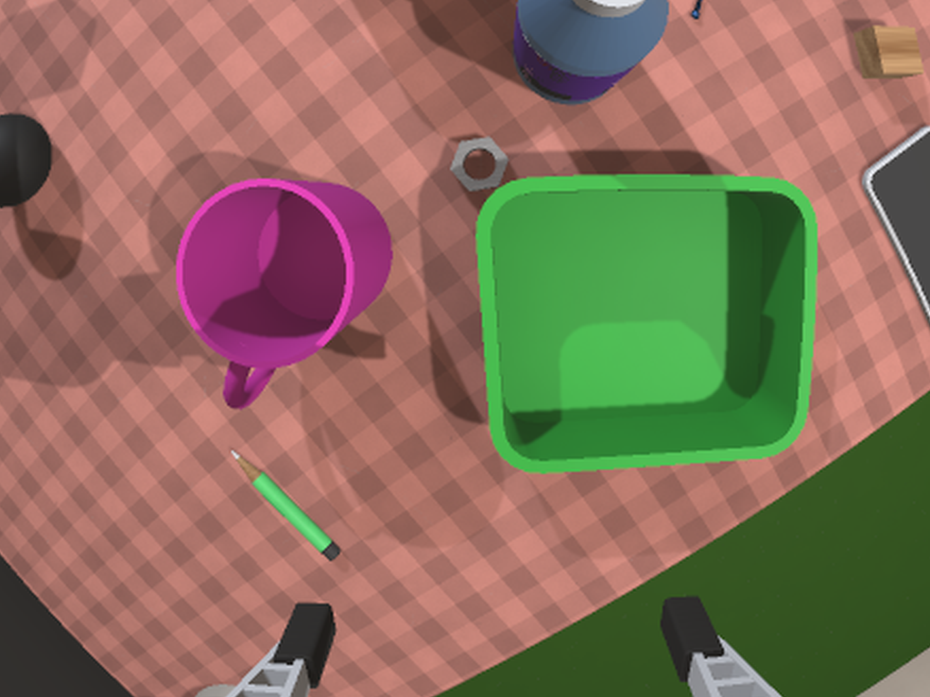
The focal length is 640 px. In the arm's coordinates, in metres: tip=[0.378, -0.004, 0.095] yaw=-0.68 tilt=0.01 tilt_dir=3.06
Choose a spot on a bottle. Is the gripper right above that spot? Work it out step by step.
Bottle: at (587, 15)
Going straight down, the gripper lands at: (497, 431)
Gap right in the picture ≈ 0.033 m
Gap up in the picture ≈ 0.174 m
Picture right, in the arm's axes = (cos(yaw), sin(yaw)) = (cos(-0.68), sin(-0.68)) = (0.778, -0.629)
Picture up, in the arm's axes = (-sin(yaw), cos(yaw)) = (0.629, 0.778)
Move = gap right * picture right + gap up * picture up = 0.033 * (0.778, -0.629) + 0.174 * (0.629, 0.778) = (0.135, 0.115) m
Target = tip + move = (0.378, -0.004) + (0.135, 0.115) = (0.513, 0.111) m
Length of the move = sqrt(0.135^2 + 0.115^2) = 0.177 m
Lined up (within 0.02 m)? 0.177 >= 0.02, so no
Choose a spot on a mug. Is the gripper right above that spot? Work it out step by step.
Mug: at (279, 273)
Going straight down, the gripper lands at: (497, 431)
Gap right in the picture ≈ -0.117 m
Gap up in the picture ≈ 0.074 m
Picture right, in the arm's axes = (cos(yaw), sin(yaw)) = (cos(-0.68), sin(-0.68)) = (0.778, -0.629)
Picture up, in the arm's axes = (-sin(yaw), cos(yaw)) = (0.629, 0.778)
Move = gap right * picture right + gap up * picture up = -0.117 * (0.778, -0.629) + 0.074 * (0.629, 0.778) = (-0.044, 0.131) m
Target = tip + move = (0.378, -0.004) + (-0.044, 0.131) = (0.334, 0.127) m
Length of the move = sqrt((-0.044)^2 + 0.131^2) = 0.138 m
Lined up (within 0.02 m)? 0.138 >= 0.02, so no
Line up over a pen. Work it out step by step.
Pen: at (289, 508)
Going straight down, the gripper lands at: (497, 431)
Gap right in the picture ≈ -0.126 m
Gap up in the picture ≈ -0.066 m
Picture right, in the arm's axes = (cos(yaw), sin(yaw)) = (cos(-0.68), sin(-0.68)) = (0.778, -0.629)
Picture up, in the arm's axes = (-sin(yaw), cos(yaw)) = (0.629, 0.778)
Move = gap right * picture right + gap up * picture up = -0.126 * (0.778, -0.629) + (-0.066) * (0.629, 0.778) = (-0.140, 0.028) m
Target = tip + move = (0.378, -0.004) + (-0.140, 0.028) = (0.238, 0.024) m
Length of the move = sqrt((-0.140)^2 + 0.028^2) = 0.143 m
Already lined up (within 0.02 m)? 0.143 >= 0.02, so no
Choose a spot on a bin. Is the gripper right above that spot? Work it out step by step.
Bin: at (646, 319)
Going straight down, the gripper lands at: (497, 431)
Gap right in the picture ≈ 0.081 m
Gap up in the picture ≈ 0.044 m
Picture right, in the arm's axes = (cos(yaw), sin(yaw)) = (cos(-0.68), sin(-0.68)) = (0.778, -0.629)
Picture up, in the arm's axes = (-sin(yaw), cos(yaw)) = (0.629, 0.778)
Move = gap right * picture right + gap up * picture up = 0.081 * (0.778, -0.629) + 0.044 * (0.629, 0.778) = (0.091, -0.017) m
Target = tip + move = (0.378, -0.004) + (0.091, -0.017) = (0.469, -0.021) m
Length of the move = sqrt(0.091^2 + (-0.017)^2) = 0.093 m
Lined up (within 0.02 m)? 0.093 >= 0.02, so no
